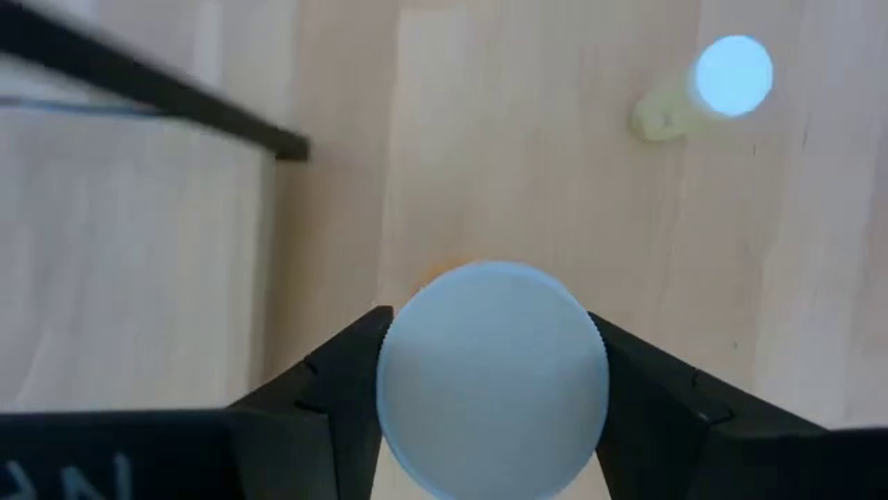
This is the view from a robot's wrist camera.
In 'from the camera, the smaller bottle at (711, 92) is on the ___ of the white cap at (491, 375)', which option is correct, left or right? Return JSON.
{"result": "right"}
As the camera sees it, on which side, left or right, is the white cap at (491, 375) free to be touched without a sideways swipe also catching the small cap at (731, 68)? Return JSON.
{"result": "left"}
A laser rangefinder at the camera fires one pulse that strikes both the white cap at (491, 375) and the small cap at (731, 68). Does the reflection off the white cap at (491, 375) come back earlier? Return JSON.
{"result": "yes"}
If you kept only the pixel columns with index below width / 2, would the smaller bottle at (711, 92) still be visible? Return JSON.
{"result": "no"}
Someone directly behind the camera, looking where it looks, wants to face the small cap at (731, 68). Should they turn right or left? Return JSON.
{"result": "right"}
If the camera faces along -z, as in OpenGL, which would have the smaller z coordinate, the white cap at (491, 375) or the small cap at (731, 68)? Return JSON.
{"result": "the small cap"}
